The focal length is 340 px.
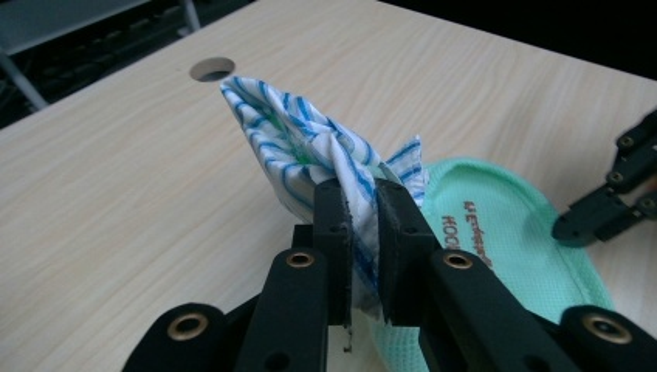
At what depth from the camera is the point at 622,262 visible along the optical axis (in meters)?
0.220

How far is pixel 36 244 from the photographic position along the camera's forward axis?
235 millimetres

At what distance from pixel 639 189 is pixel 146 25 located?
7.147 ft

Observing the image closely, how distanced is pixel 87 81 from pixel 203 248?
168.1cm

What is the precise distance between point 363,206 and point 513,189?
201 millimetres

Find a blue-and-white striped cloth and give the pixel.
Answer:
(299,146)

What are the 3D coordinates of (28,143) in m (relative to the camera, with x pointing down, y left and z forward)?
(-0.038, 0.269, 0.299)

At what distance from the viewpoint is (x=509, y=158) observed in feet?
0.914

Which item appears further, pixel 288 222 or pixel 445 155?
pixel 445 155

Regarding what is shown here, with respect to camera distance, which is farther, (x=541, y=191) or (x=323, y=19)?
(x=323, y=19)

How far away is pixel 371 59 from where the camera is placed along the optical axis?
0.374m

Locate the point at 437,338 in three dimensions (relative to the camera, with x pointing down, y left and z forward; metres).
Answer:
(0.032, -0.023, 0.070)

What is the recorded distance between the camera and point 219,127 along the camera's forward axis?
0.307m

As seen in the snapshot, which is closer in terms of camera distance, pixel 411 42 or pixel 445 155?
pixel 445 155

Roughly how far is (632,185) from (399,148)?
153 millimetres

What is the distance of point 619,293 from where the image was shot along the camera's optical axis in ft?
0.681

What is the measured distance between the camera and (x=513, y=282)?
212mm

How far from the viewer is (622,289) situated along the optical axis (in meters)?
0.209
